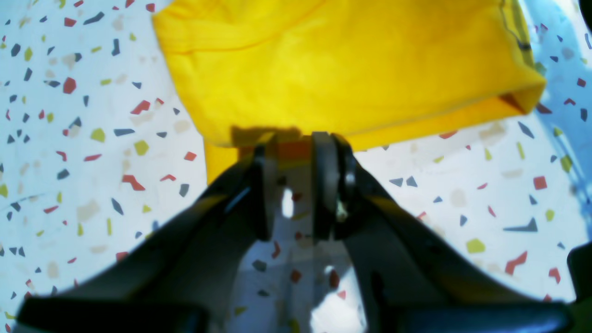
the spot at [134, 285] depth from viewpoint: 2.0 in
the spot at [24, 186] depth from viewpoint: 7.9 in
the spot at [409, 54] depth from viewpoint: 7.1 in
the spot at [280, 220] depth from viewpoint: 7.1 in
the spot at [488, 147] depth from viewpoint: 7.2 in
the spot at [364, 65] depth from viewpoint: 7.2 in
